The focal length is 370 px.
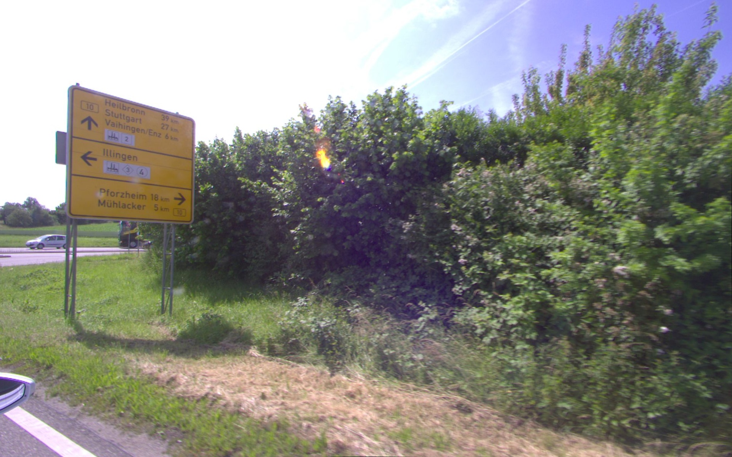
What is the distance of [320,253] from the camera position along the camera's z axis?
9417 millimetres

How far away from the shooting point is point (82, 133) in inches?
292

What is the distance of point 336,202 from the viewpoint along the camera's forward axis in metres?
7.96

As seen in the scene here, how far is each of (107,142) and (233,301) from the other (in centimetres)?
431

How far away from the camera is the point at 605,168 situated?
5051mm

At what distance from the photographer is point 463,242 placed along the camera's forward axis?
625cm

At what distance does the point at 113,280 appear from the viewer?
13.2m

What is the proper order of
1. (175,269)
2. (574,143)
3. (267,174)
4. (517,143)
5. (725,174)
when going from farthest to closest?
1. (175,269)
2. (267,174)
3. (517,143)
4. (574,143)
5. (725,174)

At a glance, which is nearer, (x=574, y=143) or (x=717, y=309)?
(x=717, y=309)

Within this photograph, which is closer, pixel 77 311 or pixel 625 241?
pixel 625 241

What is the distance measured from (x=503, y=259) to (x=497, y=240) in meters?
0.33

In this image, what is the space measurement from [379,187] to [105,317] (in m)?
6.59

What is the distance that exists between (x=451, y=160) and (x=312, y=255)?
3.72 meters

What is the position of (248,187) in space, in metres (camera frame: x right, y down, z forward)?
(-3.79, -1.47, 12.00)

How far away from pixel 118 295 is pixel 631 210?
1196 cm

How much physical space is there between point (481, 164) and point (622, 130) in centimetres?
290

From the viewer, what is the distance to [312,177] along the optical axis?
360 inches

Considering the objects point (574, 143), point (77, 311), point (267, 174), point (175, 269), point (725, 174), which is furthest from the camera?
point (175, 269)

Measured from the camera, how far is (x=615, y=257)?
420 centimetres

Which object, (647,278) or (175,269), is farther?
(175,269)

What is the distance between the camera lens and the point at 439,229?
6698 mm

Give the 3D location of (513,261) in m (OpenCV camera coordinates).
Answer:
(2.13, 0.36, 5.44)

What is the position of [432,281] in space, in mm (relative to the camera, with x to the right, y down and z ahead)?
(1189, 791, 6729)
